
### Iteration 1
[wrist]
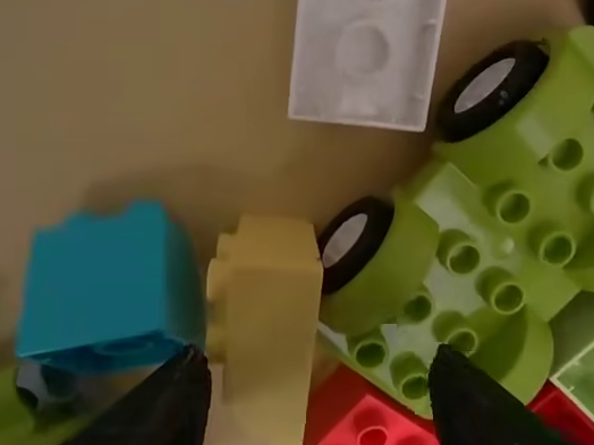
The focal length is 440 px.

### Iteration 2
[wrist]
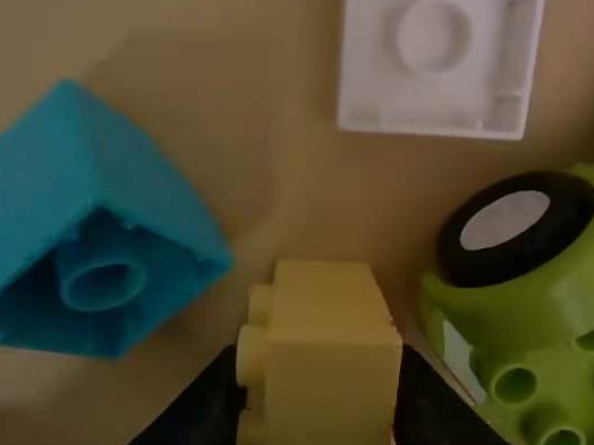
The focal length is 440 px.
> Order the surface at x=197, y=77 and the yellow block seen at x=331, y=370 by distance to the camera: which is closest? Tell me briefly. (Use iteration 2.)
It's the yellow block seen at x=331, y=370.
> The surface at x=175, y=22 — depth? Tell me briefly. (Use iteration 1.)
Its depth is about 106 mm.
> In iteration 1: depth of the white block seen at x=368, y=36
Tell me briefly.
I'd say 99 mm.
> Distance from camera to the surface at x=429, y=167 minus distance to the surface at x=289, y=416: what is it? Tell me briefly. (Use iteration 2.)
Roughly 23 mm farther from the camera.
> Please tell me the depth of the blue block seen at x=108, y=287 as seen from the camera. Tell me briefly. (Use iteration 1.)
Estimated at 98 mm.
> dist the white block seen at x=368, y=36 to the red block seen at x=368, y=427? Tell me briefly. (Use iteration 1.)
Estimated: 101 mm.
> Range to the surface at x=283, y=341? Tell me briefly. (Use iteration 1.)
Depth: 96 mm.
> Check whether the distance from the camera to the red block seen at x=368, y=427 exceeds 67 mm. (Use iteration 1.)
yes
